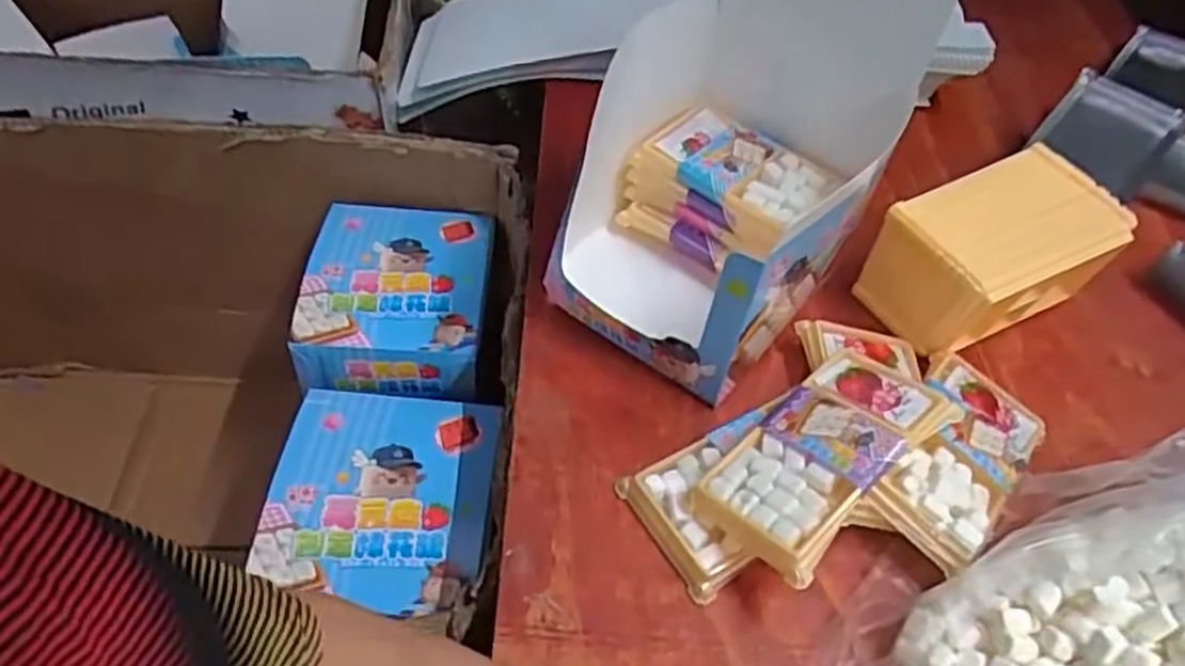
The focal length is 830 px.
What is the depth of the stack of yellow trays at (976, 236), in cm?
53.5
